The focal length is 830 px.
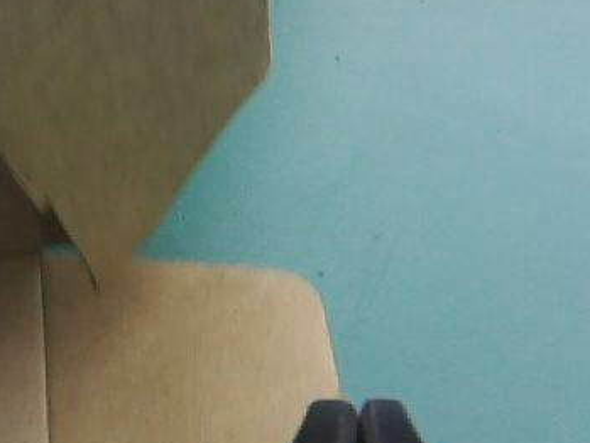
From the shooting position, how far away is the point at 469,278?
15.22 inches

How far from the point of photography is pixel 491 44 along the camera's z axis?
1.698 ft

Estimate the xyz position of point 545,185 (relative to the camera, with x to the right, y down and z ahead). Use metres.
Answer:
(0.131, -0.019, 0.433)

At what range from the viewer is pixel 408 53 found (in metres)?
0.507

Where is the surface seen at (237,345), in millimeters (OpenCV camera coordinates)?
(-23, 51, 341)

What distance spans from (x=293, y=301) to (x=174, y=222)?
0.080m

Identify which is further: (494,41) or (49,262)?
(494,41)

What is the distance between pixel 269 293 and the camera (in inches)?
14.18

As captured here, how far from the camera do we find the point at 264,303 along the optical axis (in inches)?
14.03

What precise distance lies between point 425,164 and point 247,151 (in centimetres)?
9.4

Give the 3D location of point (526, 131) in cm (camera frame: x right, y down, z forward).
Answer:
(13.0, -5.1, 46.2)

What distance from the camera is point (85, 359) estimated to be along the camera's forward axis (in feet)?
1.091

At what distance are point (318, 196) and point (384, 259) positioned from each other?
5.1cm

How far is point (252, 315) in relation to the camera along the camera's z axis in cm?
35.2

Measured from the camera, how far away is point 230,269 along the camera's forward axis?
0.368 meters

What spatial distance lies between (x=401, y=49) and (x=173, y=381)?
271mm

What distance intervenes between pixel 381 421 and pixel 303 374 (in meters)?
0.229

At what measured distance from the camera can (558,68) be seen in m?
0.505

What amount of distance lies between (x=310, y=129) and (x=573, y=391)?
19.6 centimetres

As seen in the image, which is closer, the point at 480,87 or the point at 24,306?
the point at 24,306
